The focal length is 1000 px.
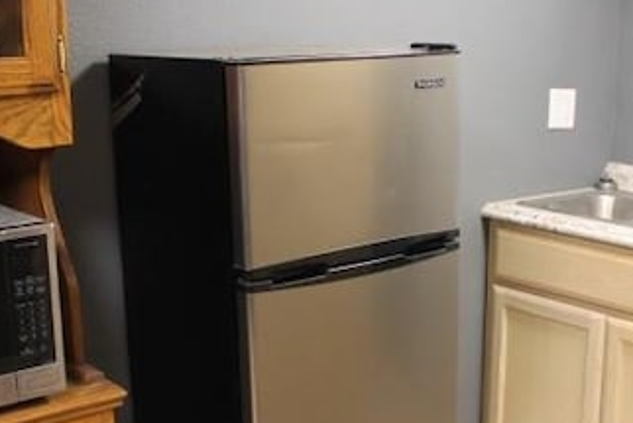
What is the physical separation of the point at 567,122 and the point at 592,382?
0.90 m

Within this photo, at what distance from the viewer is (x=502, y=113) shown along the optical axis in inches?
123

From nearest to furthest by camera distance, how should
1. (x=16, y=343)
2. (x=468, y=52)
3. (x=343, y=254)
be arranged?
(x=16, y=343) < (x=343, y=254) < (x=468, y=52)

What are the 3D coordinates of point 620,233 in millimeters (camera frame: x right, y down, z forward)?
(836, 58, 2710)

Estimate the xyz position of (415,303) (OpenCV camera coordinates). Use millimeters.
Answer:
(220, 205, 2208)

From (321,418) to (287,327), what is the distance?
0.22 metres

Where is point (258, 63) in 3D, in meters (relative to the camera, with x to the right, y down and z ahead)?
(-0.11, -0.27, 1.90)

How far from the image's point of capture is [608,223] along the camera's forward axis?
2802 millimetres

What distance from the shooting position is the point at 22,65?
1760mm

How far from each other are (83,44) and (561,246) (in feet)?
4.70

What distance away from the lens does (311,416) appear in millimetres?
2063

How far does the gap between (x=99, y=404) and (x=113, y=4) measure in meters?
0.95

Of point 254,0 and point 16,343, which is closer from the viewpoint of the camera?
point 16,343

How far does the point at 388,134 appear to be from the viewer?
210 centimetres

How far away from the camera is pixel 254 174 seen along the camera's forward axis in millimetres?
1919

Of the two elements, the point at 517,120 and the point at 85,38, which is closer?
the point at 85,38

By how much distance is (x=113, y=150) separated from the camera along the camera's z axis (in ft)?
7.66

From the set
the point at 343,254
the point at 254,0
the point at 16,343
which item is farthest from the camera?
the point at 254,0

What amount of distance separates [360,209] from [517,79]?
125 cm

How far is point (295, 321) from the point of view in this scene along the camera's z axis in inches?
79.3

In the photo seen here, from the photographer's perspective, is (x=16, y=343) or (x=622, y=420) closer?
(x=16, y=343)

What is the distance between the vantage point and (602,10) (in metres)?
3.32

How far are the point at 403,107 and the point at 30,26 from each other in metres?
0.76
